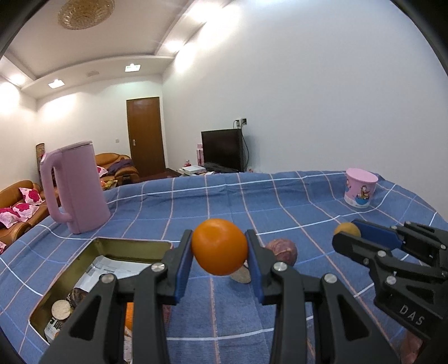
Q1. I'm trying to figure out if the pink cartoon cup or the orange at <218, 243> is closer to the camera. Which?
(A) the pink cartoon cup (B) the orange
A1. (B)

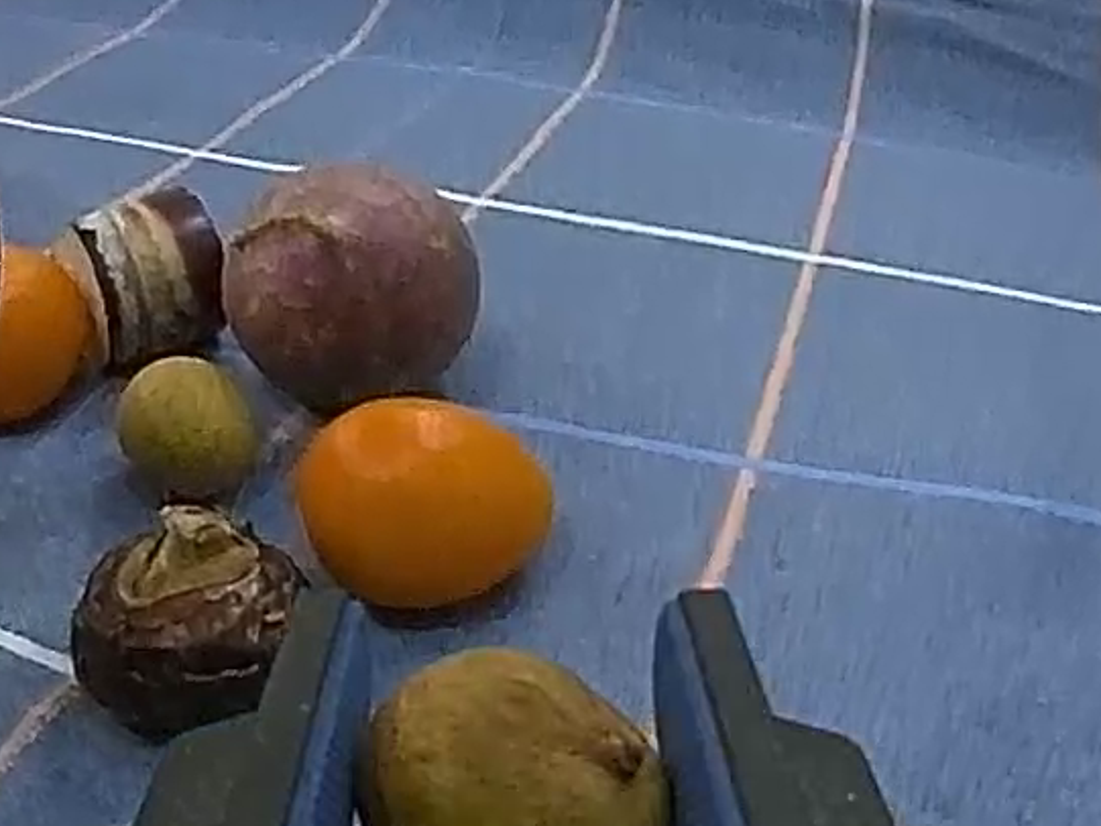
Q2. I'm trying to figure out if the brownish-green fruit at <513, 800> or the small green fruit at <186, 432> is closer to the camera. Which?
(A) the small green fruit (B) the brownish-green fruit
A2. (B)

